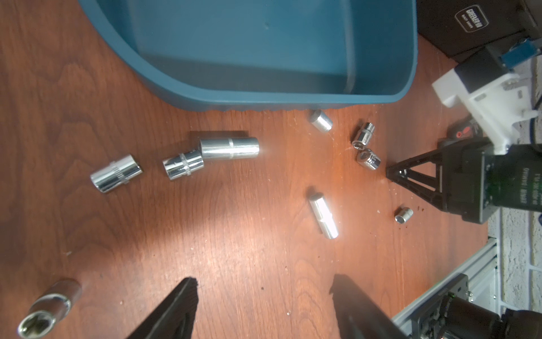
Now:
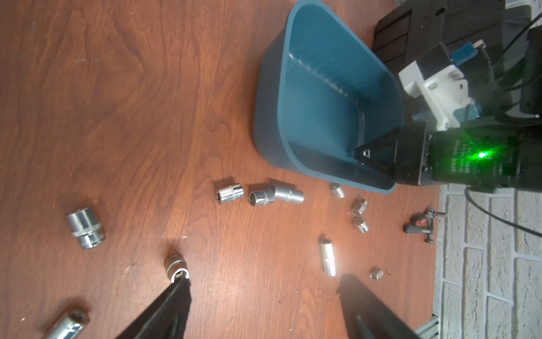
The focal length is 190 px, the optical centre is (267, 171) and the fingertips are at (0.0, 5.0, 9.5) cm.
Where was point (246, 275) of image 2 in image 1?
[197, 272]
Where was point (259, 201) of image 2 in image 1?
[175, 171]
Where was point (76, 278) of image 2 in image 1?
out of view
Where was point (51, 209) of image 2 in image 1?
out of view
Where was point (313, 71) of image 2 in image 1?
out of view
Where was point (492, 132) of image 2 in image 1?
out of view
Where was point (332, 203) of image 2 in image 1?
[317, 141]
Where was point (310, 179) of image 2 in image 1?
[272, 116]
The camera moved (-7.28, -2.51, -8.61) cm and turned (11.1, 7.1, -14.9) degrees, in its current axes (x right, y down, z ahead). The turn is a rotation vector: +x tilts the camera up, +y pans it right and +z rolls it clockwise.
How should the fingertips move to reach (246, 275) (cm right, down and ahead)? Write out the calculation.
In image 1: (197, 272)
Lens distortion: small
Corrected for the turn = (197, 272) rotated by (-11.1, -7.1, 14.9) degrees = (123, 304)
Disparity in x = 123 − 246 = -123 px
Pixels from centre = 123 − 267 = -144 px
Depth = (focal length × move right − pixels from centre × move ahead) / disparity = (190 × (-7.28) − (-144) × (-8.61)) / (-123) = (-1383.2 − 1239.84) / (-123) = -2623.04 / (-123) = 21.3 cm
Right of the camera ≈ -2.4 cm
Down from the camera ≈ 10.9 cm
Offset = (right, down, depth) − fingertips = (-2.4, 10.9, 21.3) − (0.0, 5.0, 9.5) = (-2.4, 5.9, 11.8) cm
Between the fingers? no
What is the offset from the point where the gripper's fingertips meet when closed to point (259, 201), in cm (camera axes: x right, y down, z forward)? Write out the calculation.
In image 1: (175, 171)
Lens distortion: small
Corrected for the turn = (175, 171) rotated by (-11.1, -7.1, 14.9) degrees = (142, 180)
Disparity in x = 142 − 259 = -117 px
Pixels from centre = 142 − 267 = -125 px
Depth = (focal length × move right − pixels from centre × move ahead) / disparity = (190 × (-7.28) − (-125) × (-8.61)) / (-117) = (-1383.2 − 1076.25) / (-117) = -2459.45 / (-117) = 21.0 cm
Right of the camera ≈ -1.0 cm
Down from the camera ≈ 3.1 cm
Offset = (right, down, depth) − fingertips = (-1.0, 3.1, 21.0) − (0.0, 5.0, 9.5) = (-1.0, -1.9, 11.5) cm
Between the fingers? no
